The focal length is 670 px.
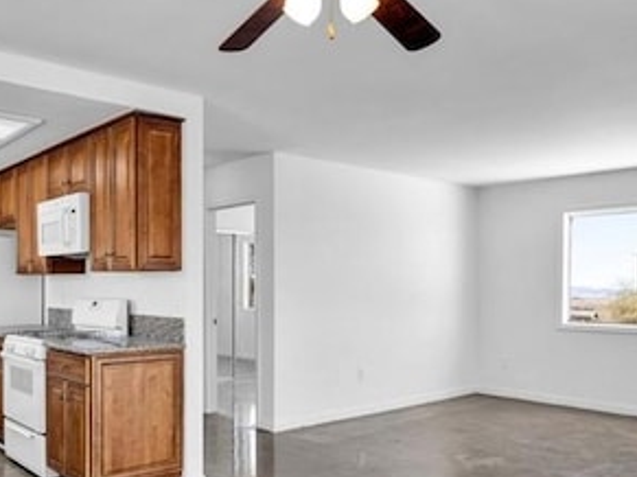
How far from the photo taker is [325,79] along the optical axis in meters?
3.97

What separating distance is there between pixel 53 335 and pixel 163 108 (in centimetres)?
191

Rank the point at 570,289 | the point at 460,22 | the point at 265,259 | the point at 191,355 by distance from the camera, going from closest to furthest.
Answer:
the point at 460,22, the point at 191,355, the point at 265,259, the point at 570,289

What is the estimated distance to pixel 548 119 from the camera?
500 cm

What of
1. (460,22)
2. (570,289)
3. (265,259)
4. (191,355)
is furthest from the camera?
(570,289)

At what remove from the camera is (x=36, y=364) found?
4.06m

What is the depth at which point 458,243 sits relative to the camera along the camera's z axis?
7.89 m

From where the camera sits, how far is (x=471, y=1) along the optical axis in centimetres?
301

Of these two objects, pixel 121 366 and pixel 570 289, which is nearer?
pixel 121 366

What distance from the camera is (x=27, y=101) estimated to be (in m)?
3.65

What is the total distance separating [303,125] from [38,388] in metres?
2.61

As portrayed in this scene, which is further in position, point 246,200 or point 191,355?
point 246,200

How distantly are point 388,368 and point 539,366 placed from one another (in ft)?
5.80

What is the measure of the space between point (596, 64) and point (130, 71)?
2483 mm

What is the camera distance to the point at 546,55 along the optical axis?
3.72 metres

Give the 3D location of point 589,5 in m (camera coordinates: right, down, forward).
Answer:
(1.12, -0.96, 3.12)

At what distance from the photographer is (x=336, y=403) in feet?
20.7

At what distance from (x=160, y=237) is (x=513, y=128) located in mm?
2779

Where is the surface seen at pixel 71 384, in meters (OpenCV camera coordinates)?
(-1.46, 0.86, 3.74)

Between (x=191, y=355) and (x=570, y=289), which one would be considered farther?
(x=570, y=289)

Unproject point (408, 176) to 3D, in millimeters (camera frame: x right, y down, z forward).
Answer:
(897, -622, 7264)

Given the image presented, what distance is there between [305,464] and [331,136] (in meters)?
2.51

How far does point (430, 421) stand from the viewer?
6.34 metres
